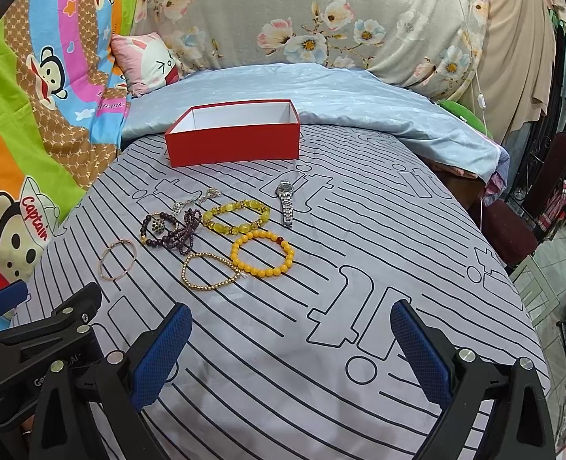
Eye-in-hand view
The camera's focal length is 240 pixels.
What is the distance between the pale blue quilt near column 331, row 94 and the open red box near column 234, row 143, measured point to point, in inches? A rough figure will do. 20
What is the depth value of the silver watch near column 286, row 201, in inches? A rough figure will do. 13
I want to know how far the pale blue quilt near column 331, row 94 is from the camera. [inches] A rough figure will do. 28
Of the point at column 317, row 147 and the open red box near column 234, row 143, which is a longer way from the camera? point at column 317, row 147
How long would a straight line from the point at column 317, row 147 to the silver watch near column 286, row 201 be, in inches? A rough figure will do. 7
